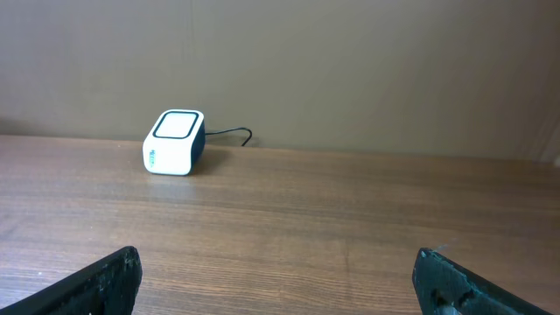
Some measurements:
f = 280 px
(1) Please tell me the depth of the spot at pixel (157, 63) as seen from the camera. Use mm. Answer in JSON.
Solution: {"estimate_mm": 584}
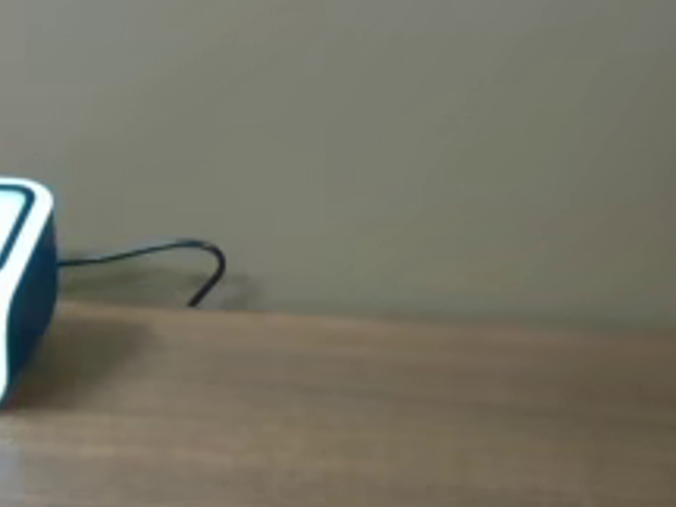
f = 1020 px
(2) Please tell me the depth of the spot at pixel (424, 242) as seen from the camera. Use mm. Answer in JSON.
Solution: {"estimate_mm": 621}
